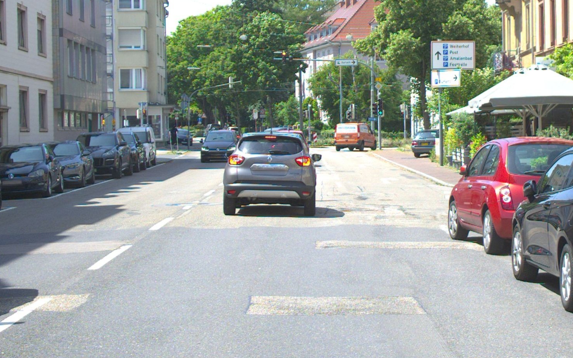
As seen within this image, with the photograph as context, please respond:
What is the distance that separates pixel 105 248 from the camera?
17.9 m

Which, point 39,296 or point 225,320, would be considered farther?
point 39,296

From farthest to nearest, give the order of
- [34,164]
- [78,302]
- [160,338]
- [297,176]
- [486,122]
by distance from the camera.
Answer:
[486,122] → [34,164] → [297,176] → [78,302] → [160,338]

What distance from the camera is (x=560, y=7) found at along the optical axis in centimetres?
5202

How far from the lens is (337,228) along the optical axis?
2179 cm

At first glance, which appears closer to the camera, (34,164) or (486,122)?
(34,164)

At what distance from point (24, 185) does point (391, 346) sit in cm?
2619

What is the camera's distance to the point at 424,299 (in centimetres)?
1258

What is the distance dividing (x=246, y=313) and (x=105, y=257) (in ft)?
18.1

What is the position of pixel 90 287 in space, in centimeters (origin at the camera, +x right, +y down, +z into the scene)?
(-194, 107, 1331)

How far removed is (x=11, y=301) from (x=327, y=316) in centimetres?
312

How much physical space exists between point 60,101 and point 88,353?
4706 cm

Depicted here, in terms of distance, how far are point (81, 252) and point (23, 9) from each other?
3216 centimetres

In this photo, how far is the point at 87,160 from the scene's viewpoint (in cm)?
4057

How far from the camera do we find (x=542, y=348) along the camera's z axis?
9.59 meters

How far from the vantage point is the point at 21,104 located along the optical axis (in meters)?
47.7

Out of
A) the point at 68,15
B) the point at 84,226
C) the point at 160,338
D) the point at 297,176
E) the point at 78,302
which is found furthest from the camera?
the point at 68,15

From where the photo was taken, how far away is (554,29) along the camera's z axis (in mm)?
54088

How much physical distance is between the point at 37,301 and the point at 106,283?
1.29m

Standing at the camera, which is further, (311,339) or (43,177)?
(43,177)

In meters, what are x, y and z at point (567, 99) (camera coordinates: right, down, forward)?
(8.54, -2.39, 40.33)

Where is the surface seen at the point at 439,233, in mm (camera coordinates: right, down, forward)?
(2356, 832, 20489)

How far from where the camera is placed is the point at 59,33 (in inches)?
2187
